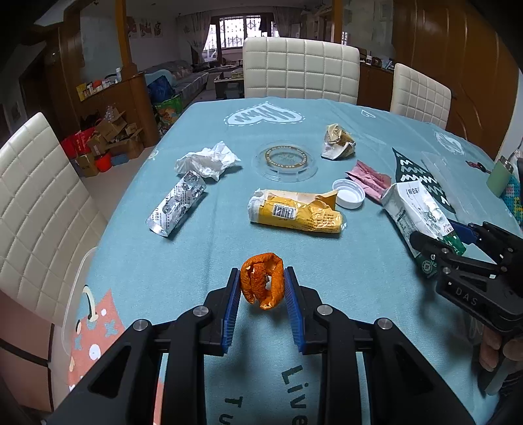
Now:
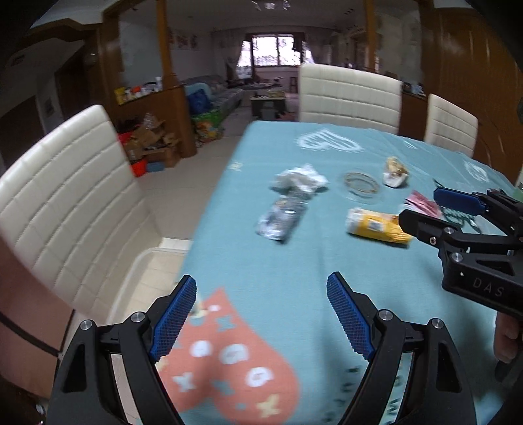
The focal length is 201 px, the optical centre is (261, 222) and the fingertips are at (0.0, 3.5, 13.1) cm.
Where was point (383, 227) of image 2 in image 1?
[297, 212]
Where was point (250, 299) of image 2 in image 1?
[130, 304]
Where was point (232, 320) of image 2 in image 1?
[115, 326]
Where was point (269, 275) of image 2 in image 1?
[150, 277]
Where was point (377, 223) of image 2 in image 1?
[287, 208]
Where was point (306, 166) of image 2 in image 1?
[218, 145]
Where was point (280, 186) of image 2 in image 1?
[182, 171]
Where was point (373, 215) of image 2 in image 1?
[282, 198]
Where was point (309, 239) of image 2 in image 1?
[201, 233]
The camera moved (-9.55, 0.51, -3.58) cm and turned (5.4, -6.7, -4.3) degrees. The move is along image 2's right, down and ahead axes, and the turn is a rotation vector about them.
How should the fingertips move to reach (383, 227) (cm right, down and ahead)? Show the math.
In image 1: (297, 212)
Lens distortion: too large to triangulate
Depth by eye ≈ 21.0 cm
Right of the camera ≈ 14.7 cm
Down from the camera ≈ 0.6 cm
From the fingertips = (right, down, depth) - fingertips = (14.7, 0.6, 21.0) - (0.0, 3.5, 13.1) = (14.7, -2.9, 7.9) cm
Would the fingertips close on that exact spot? no
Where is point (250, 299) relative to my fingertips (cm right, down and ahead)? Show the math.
In image 1: (130, 304)
Lens distortion: too large to triangulate
Depth by eye ≈ 18.2 cm
Right of the camera ≈ -1.0 cm
Down from the camera ≈ 7.4 cm
From the fingertips = (right, down, depth) - fingertips = (-1.0, 7.4, 18.2) - (0.0, 3.5, 13.1) = (-1.0, 3.9, 5.1) cm
Would the fingertips close on that exact spot? no
